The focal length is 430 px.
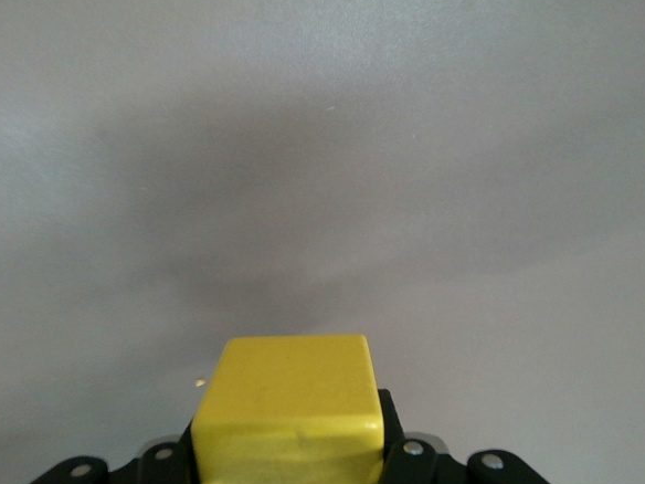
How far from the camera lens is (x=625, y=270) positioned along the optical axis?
0.861ft

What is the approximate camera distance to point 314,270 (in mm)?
260

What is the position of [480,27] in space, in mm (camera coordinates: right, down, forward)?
(79, -107, 213)

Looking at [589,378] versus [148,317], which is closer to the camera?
[148,317]

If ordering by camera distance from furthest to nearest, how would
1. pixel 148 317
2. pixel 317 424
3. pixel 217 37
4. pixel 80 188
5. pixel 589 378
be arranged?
pixel 589 378 > pixel 148 317 > pixel 80 188 > pixel 217 37 > pixel 317 424

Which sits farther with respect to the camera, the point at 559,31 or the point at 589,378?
the point at 589,378

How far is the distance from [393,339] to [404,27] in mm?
183

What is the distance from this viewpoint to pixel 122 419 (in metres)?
0.301

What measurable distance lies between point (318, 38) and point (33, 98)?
15.0cm

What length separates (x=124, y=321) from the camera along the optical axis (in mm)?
272

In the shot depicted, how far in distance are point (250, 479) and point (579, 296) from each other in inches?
9.62

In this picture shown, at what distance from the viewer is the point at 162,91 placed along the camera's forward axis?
222 mm

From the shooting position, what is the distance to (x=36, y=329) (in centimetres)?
27.3

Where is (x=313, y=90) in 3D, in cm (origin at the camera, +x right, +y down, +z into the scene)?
(-0.5, -7.9, 22.3)

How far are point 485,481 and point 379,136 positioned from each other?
0.577ft

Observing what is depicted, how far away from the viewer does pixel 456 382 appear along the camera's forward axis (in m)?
0.292

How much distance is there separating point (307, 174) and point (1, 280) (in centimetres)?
19.9

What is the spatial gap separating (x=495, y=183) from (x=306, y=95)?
116 millimetres

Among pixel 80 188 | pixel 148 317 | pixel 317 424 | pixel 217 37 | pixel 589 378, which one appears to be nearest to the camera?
pixel 317 424

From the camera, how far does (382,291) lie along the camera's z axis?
10.47 inches

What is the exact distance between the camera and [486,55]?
0.715ft

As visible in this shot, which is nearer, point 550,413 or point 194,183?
point 194,183

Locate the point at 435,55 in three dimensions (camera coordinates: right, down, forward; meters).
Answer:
(0.058, -0.095, 0.218)
